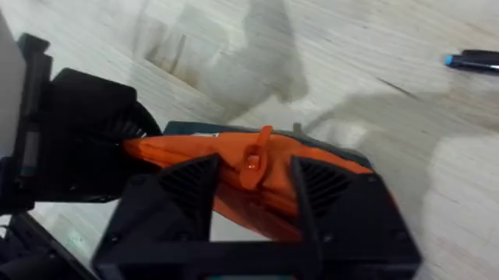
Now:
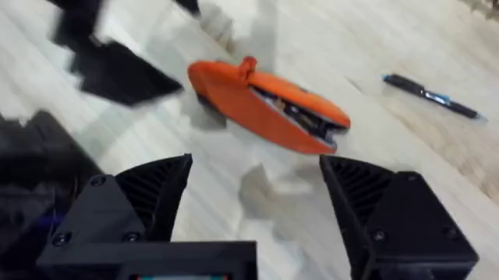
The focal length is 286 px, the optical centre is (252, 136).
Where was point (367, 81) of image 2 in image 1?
[417, 75]
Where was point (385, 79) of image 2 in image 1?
[451, 64]
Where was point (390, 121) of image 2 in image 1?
[477, 136]
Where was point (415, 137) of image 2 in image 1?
out of view
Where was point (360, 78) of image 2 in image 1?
[403, 72]
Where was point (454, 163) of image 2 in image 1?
out of view
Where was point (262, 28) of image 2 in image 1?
[226, 36]
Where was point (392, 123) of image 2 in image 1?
[483, 138]
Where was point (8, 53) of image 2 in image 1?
out of view
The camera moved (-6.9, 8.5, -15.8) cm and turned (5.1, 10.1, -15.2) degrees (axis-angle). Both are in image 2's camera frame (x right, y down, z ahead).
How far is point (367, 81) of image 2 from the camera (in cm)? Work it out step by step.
Same point in image 1: (417, 75)
Lens distortion: small
Without the rotation = (417, 75) rotated by (-5.1, -10.1, 15.2) degrees = (361, 140)
Shift in y = 140 − 81 = 59 px
Pixels from centre = 140 − 136 = 4 px
Depth = (focal length × move down − pixels from centre × move ahead) / shift = (286 × 8.5 − 4 × (-15.8)) / 59 = (2431 − (-63.2)) / 59 = 2494.2 / 59 = 42.3 cm
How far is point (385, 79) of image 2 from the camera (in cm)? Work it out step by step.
Same point in image 1: (451, 64)
Lens distortion: small
Without the rotation = (451, 64) rotated by (-5.1, -10.1, 15.2) degrees = (390, 138)
Shift in y = 138 − 79 = 59 px
Pixels from centre = 138 − 136 = 2 px
Depth = (focal length × move down − pixels from centre × move ahead) / shift = (286 × 8.5 − 2 × (-15.8)) / 59 = (2431 − (-31.6)) / 59 = 2462.6 / 59 = 41.7 cm
